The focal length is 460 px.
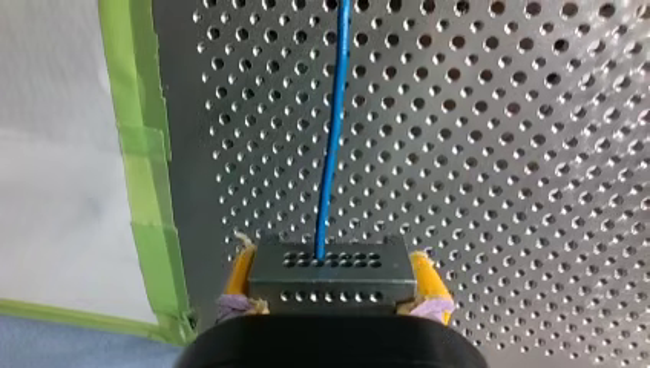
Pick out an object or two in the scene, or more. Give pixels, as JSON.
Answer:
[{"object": "blue cable", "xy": [333, 138]}, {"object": "connector", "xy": [330, 276]}]

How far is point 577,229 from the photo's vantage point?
1.099ft

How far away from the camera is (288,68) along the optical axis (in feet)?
1.033

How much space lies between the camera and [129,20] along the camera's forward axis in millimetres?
320

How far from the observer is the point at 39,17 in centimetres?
33.7

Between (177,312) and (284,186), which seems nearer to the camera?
(284,186)

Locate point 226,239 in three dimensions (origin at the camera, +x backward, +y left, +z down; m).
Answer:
(-0.402, 0.088, 0.038)

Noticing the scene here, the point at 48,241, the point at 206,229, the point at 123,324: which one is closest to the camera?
the point at 206,229

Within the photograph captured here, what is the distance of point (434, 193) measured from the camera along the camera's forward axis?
13.46 inches

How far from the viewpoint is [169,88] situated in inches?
13.35

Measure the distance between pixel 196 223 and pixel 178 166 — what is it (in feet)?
0.178

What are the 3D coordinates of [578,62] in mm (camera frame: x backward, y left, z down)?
(-283, -153, -82)

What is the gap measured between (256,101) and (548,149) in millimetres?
203

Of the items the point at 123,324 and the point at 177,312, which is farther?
the point at 123,324

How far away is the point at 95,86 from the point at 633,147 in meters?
0.383

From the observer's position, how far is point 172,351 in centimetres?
52.4

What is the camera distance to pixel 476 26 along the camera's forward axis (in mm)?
281

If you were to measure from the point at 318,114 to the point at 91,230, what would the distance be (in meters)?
0.251
